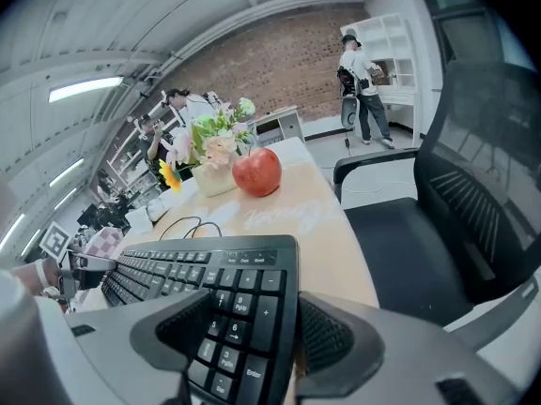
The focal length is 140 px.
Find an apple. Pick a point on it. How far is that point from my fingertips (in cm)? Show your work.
Where the fingertips would meet: pixel (244, 289), depth ≈ 10.7 cm
Apple: pixel (256, 172), depth ≈ 19.9 cm
Forward = object depth - fingertip depth = 19.9 - 10.7 = 9.2 cm
Right of the fingertips ≈ 1.2 cm
Down from the fingertips ≈ -12.6 cm
Distance = √(forward² + right² + down²) = √(9.2² + 1.2² + (-12.6)²) = 15.6 cm
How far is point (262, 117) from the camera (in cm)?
217.7
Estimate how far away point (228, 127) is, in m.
0.259
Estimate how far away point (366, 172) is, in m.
1.306
